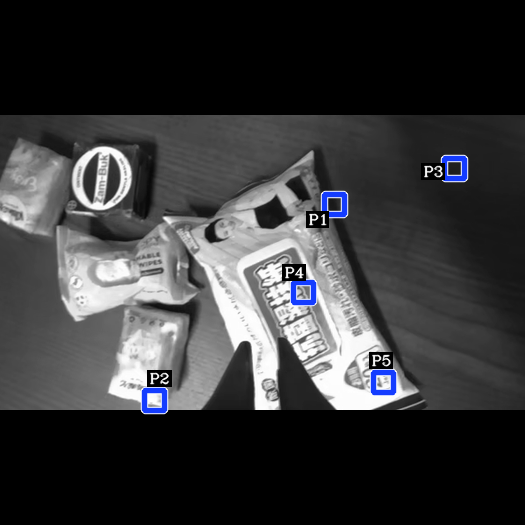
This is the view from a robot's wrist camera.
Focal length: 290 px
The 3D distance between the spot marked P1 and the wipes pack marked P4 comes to 9.2 cm.
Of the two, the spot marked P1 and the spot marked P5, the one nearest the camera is the spot marked P5.
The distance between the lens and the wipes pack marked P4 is 20.5 cm.
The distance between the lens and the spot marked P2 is 22.5 cm.
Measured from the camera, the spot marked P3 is 24.4 cm away.
